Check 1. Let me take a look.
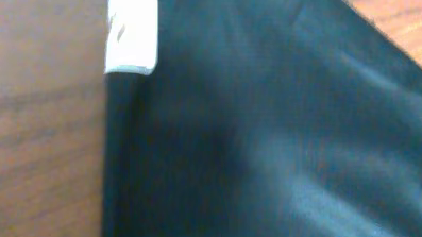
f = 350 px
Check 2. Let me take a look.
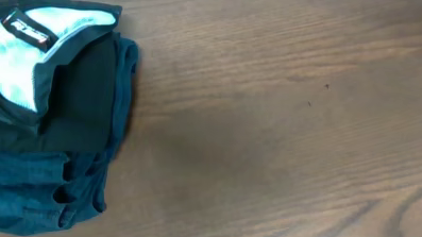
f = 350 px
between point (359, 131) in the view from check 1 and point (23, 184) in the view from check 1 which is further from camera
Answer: Given point (359, 131) in the view from check 1 and point (23, 184) in the view from check 1, the farther one from the lens is point (359, 131) in the view from check 1.
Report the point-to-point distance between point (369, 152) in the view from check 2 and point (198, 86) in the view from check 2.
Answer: Taking depth into account, point (369, 152) in the view from check 2 and point (198, 86) in the view from check 2 are 9.4 inches apart.
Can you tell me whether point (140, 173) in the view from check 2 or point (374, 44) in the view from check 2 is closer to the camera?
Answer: Depth-wise, of point (140, 173) in the view from check 2 and point (374, 44) in the view from check 2, the nearer is point (140, 173) in the view from check 2.
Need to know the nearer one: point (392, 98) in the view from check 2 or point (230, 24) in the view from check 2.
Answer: Weighing point (392, 98) in the view from check 2 against point (230, 24) in the view from check 2 for camera distance, the nearer is point (392, 98) in the view from check 2.
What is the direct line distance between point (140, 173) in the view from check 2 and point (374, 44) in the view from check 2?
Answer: The real-world distance between point (140, 173) in the view from check 2 and point (374, 44) in the view from check 2 is approximately 14.6 inches.
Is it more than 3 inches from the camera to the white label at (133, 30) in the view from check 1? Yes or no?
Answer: Yes.
